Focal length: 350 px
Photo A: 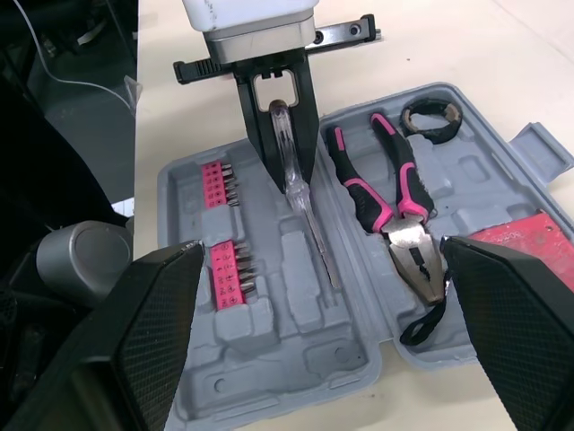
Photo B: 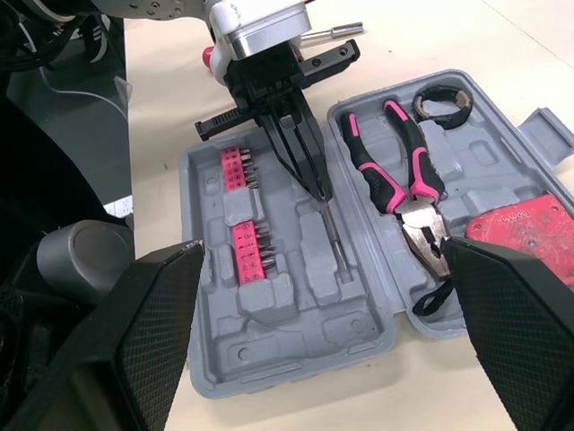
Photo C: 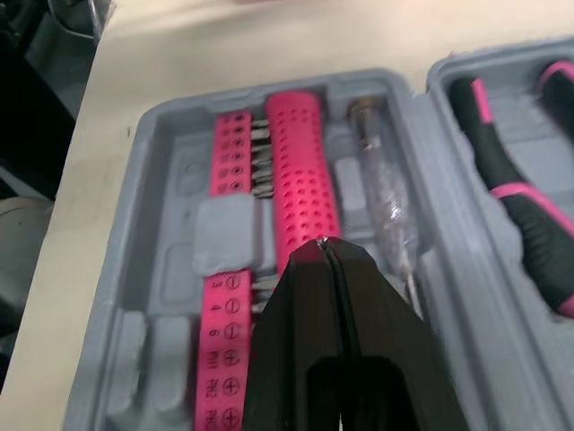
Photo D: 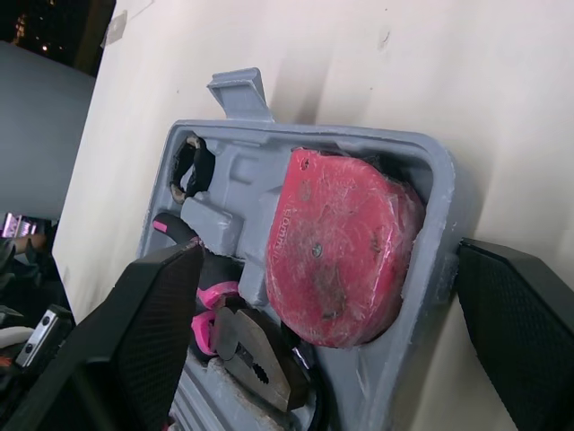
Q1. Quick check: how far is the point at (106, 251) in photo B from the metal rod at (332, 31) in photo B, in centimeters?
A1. Straight line: 34.0 cm.

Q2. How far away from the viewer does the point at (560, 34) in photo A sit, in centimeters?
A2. Maybe 34.6 cm.

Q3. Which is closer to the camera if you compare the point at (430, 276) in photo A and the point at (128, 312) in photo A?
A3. Looks like the point at (128, 312) in photo A.

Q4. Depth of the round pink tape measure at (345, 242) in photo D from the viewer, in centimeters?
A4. Estimated at 10.0 cm.

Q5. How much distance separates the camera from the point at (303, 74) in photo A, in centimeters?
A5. 19.4 cm from the camera.

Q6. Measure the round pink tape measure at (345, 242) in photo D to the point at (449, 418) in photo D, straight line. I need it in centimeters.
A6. Around 5.5 cm.

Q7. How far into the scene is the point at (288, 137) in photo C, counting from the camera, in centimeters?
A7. Estimated at 14.4 cm.

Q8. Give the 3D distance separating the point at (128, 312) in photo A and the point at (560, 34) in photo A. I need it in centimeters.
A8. The distance is about 45.9 cm.

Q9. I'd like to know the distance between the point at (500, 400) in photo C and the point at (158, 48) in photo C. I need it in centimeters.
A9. ~27.7 cm

